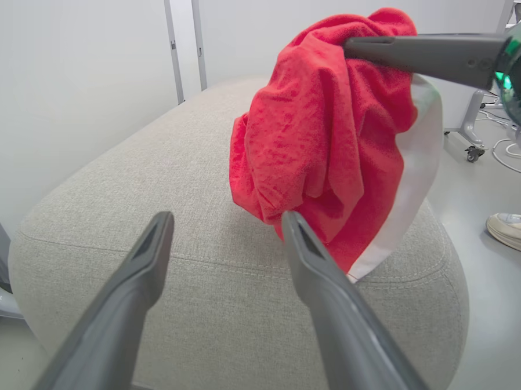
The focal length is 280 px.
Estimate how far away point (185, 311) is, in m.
0.285
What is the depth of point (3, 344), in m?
0.589
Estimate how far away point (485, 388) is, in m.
0.436
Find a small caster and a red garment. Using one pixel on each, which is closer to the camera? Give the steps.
Small caster: pixel (474, 151), depth ≈ 110.7 cm
Red garment: pixel (317, 163), depth ≈ 16.5 cm
Compare the depths: 16.5 < 110.7
Answer: red garment
